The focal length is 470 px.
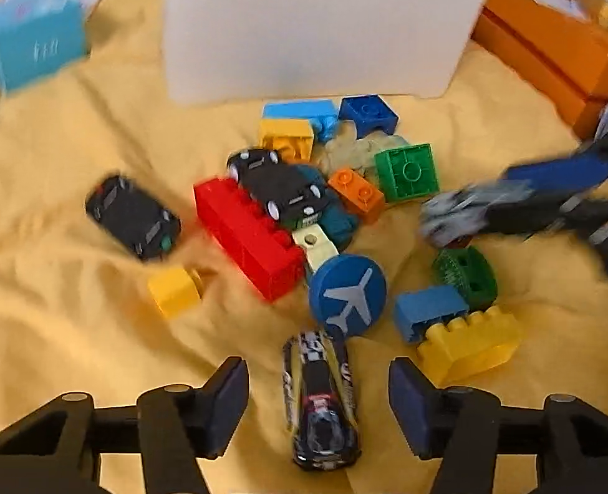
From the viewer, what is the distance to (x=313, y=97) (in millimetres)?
343

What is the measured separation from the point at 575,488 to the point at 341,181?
0.22 meters

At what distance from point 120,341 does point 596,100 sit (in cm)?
43.4

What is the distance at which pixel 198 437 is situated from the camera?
0.10 metres

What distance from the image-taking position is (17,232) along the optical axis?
0.22m

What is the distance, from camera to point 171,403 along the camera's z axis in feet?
0.32

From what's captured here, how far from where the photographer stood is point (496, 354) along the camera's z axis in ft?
0.65

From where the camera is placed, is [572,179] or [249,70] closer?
[572,179]

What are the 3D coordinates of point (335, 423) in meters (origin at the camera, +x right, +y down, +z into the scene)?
(0.012, 0.067, 0.169)

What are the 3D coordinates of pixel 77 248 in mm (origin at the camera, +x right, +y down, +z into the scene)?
(-116, 0, 218)

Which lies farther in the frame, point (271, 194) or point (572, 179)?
point (271, 194)

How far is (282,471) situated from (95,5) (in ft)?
1.52

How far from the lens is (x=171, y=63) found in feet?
0.95

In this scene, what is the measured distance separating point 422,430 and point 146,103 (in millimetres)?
289

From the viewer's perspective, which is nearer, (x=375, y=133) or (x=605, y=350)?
(x=605, y=350)

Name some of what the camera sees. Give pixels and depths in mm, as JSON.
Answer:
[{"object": "white plastic bin", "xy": [312, 20], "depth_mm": 287}, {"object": "blue airplane disc", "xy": [348, 297], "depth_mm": 210}, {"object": "red brick", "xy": [250, 238], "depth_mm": 214}, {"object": "light blue box", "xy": [35, 38], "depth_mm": 299}]

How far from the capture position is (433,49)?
1.095ft

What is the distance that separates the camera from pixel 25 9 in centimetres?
29.7
